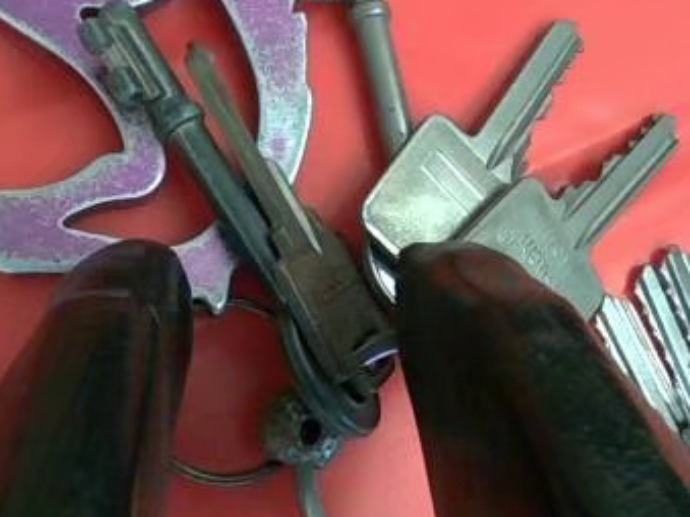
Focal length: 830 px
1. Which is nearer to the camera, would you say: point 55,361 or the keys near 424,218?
point 55,361
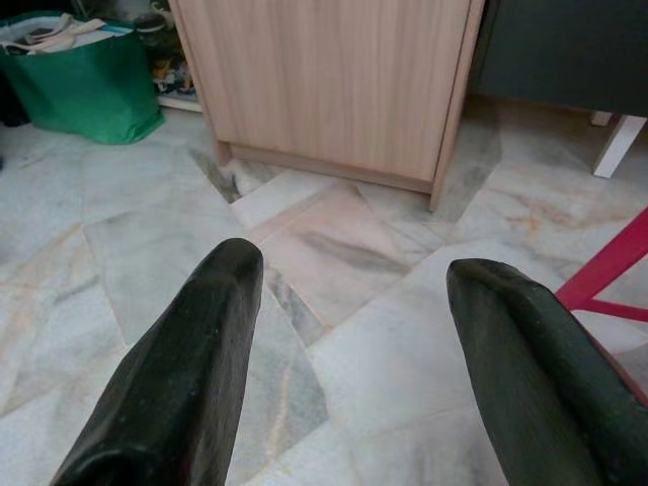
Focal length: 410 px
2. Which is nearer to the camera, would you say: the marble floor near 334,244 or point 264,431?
point 264,431
